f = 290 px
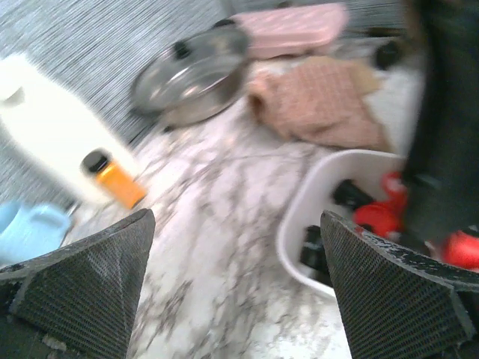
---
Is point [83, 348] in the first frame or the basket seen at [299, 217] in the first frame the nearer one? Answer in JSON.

{"answer": "point [83, 348] in the first frame"}

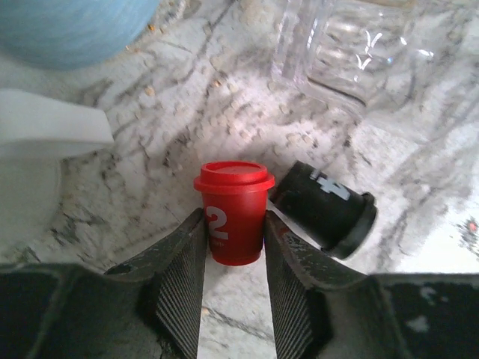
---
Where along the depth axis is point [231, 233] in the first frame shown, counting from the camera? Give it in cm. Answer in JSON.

{"answer_cm": 39.7}

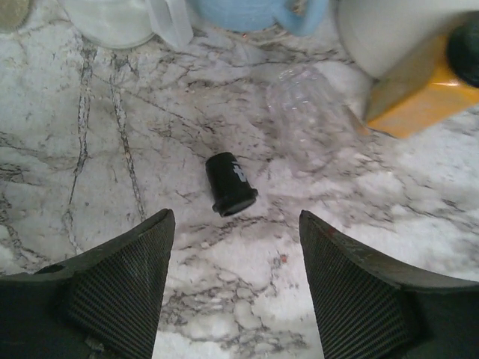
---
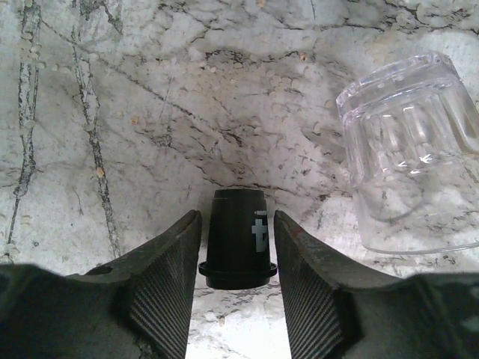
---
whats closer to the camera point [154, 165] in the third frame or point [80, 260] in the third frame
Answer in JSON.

{"answer": "point [80, 260] in the third frame"}

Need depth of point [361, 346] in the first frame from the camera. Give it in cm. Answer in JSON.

{"answer_cm": 10.0}

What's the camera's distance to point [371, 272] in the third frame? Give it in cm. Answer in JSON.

{"answer_cm": 7.3}

